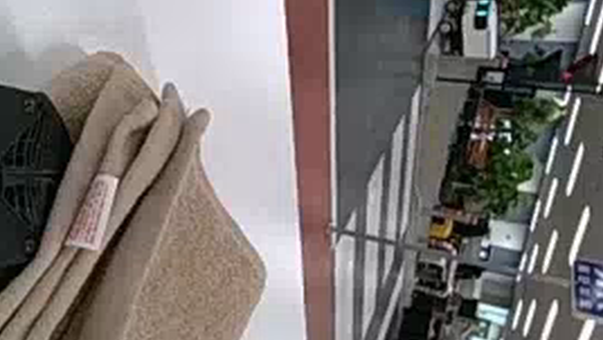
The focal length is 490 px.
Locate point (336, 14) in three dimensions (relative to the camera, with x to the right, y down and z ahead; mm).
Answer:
(177, -836, 2671)

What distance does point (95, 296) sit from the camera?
0.736ft

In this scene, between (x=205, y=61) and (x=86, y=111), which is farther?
(x=205, y=61)

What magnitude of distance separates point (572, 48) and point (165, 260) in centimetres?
787.8

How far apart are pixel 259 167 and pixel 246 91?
0.075 meters

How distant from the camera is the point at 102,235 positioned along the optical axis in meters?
0.207

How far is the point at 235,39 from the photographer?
34.2 cm

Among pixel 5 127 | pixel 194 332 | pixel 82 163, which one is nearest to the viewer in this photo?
pixel 5 127

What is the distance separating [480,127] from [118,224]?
7601mm

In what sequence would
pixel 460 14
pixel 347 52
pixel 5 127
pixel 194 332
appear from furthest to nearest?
pixel 460 14 > pixel 347 52 > pixel 194 332 > pixel 5 127

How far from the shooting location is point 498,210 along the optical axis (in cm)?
799.2

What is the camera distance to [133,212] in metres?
0.232

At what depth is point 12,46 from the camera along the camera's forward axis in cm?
20.0

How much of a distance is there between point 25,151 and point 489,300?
28.659 feet

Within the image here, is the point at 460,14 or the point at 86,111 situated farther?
the point at 460,14

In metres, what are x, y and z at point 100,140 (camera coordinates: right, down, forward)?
(-0.092, -0.013, 0.212)

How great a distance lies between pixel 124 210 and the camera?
0.725 feet

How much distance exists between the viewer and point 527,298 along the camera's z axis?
784.7cm

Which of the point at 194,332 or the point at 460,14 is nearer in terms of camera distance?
the point at 194,332

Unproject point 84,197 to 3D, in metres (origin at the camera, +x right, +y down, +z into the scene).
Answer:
(-0.096, 0.012, 0.206)

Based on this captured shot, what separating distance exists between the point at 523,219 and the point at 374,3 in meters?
5.870

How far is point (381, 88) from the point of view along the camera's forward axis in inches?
161.07

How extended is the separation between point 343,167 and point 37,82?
10.795 ft
